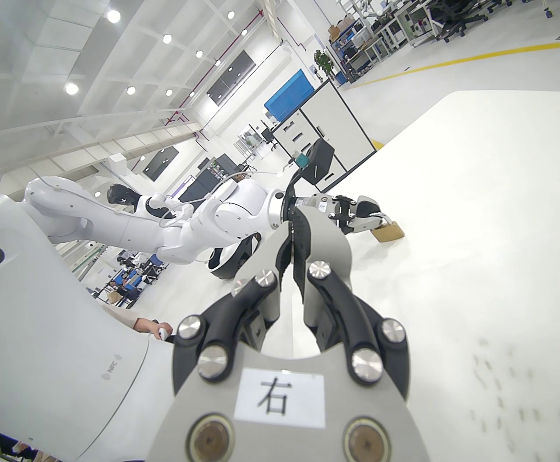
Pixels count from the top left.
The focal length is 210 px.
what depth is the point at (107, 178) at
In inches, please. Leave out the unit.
214.6
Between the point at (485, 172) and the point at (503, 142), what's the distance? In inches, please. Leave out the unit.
2.8
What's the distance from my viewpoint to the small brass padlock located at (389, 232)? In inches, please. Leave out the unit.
13.6
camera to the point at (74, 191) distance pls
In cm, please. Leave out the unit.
42.2
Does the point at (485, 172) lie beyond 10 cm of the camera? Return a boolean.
True
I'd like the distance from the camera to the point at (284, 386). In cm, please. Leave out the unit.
6.1
